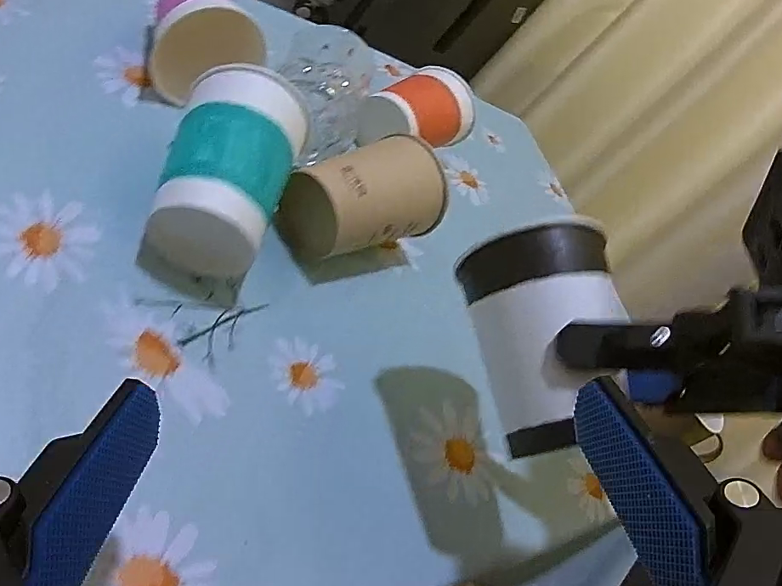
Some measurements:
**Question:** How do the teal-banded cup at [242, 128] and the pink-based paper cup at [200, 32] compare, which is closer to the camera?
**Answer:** The teal-banded cup

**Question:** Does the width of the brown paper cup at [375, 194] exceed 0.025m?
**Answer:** Yep

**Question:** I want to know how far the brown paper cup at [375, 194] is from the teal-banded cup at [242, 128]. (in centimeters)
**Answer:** 8.4cm

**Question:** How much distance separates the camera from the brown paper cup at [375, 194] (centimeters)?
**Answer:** 28.9cm

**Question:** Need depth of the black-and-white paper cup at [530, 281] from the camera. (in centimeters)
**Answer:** 20.2cm

